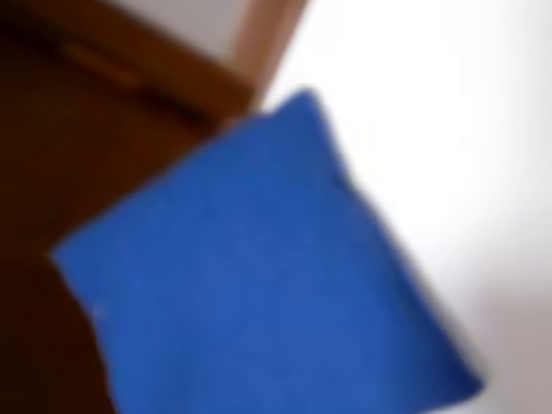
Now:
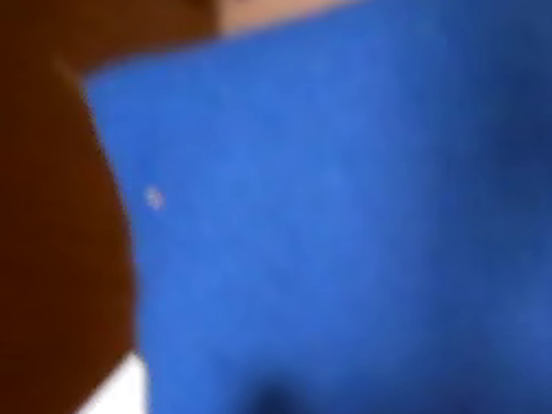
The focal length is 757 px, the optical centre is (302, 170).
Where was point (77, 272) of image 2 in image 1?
hidden
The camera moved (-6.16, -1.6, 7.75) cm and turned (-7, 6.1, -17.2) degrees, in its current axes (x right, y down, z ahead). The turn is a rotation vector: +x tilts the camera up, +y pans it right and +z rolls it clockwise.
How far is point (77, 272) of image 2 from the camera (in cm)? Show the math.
Match in image 1: hidden, so can't triangulate
Depth ≈ 60.5 cm
